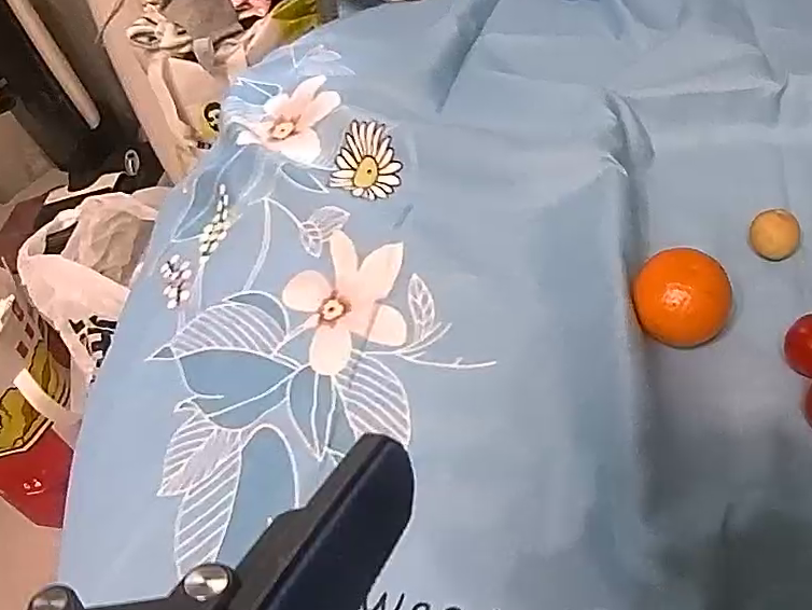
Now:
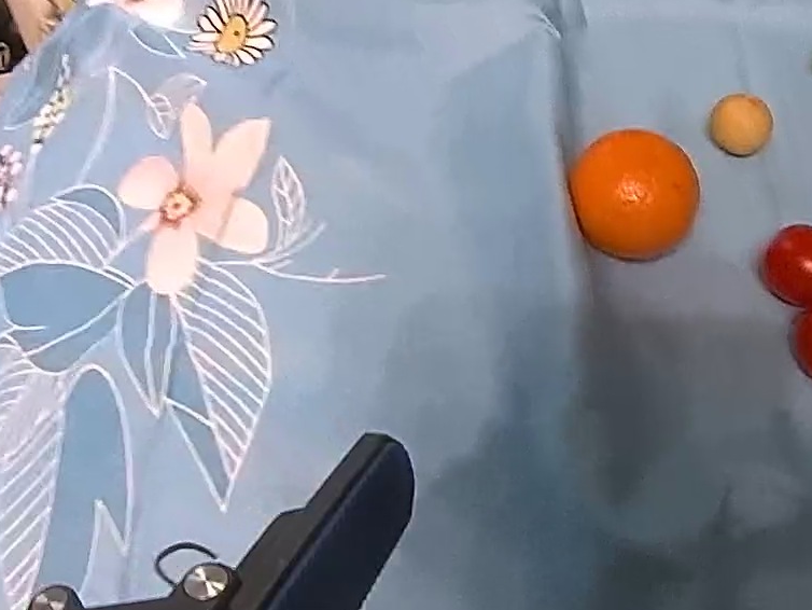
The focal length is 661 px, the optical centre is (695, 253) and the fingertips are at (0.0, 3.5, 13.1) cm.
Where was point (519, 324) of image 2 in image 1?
[591, 395]
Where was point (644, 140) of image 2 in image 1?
[686, 256]
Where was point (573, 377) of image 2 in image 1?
[629, 432]
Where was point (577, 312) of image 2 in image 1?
[634, 386]
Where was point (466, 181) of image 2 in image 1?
[552, 291]
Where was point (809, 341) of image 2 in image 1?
out of view
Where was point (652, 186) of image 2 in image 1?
[689, 292]
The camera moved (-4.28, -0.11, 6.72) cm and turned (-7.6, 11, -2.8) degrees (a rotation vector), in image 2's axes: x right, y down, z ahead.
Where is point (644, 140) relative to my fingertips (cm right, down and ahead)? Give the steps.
Same point in image 1: (686, 256)
Lens distortion: small
Without the rotation = (686, 256) rotated by (7.6, -11, 2.8) degrees = (558, 163)
Disparity in x = 558 − 644 = -86 px
Pixels from centre = 558 − 695 = -137 px
Depth = (focal length × move right − pixels from centre × move ahead) / disparity = (661 × (-4.28) − (-137) × 6.72) / (-86) = (-2829.08 − (-920.64)) / (-86) = -1908.44 / (-86) = 22.2 cm
Right of the camera = (x − centre x) × depth / focal length = (644 − 695) × 22.2 / 661 = -1.7 cm
Down from the camera = (y − centre y) × depth / focal length = (140 − 253) × 22.2 / 661 = -3.8 cm
From the fingertips = (right, down, depth) − fingertips = (-1.7, -3.8, 22.2) − (0.0, 3.5, 13.1) = (-1.7, -7.3, 9.1) cm
Between the fingers? no
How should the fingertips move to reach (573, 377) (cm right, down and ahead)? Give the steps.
Same point in image 1: (629, 432)
Lens distortion: small
Without the rotation = (629, 432) rotated by (7.6, -11, 2.8) degrees = (493, 339)
Disparity in x = 493 − 573 = -80 px
Pixels from centre = 493 − 695 = -202 px
Depth = (focal length × move right − pixels from centre × move ahead) / disparity = (661 × (-4.28) − (-202) × 6.72) / (-80) = (-2829.08 − (-1357.44)) / (-80) = -1471.64 / (-80) = 18.4 cm
Right of the camera = (x − centre x) × depth / focal length = (573 − 695) × 18.4 / 661 = -3.4 cm
Down from the camera = (y − centre y) × depth / focal length = (377 − 253) × 18.4 / 661 = 3.5 cm
From the fingertips = (right, down, depth) − fingertips = (-3.4, 3.5, 18.4) − (0.0, 3.5, 13.1) = (-3.4, 0.0, 5.3) cm
Between the fingers? no
